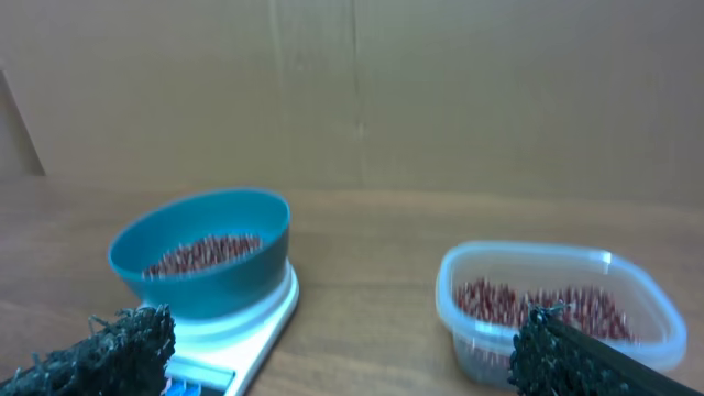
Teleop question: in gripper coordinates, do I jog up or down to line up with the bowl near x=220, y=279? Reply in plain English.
In the gripper's frame, the vertical direction toward the bowl near x=220, y=279 is down.
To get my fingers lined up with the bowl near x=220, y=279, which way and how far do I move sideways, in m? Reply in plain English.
0.104 meters left to line up with the bowl near x=220, y=279.
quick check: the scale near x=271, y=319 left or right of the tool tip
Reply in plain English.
The answer is left.
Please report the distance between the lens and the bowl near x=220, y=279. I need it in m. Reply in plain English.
That's 0.284 meters.
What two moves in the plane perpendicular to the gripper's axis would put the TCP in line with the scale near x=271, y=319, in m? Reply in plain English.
The sideways and vertical offset from the gripper's axis to the scale near x=271, y=319 is 0.075 meters left and 0.174 meters down.
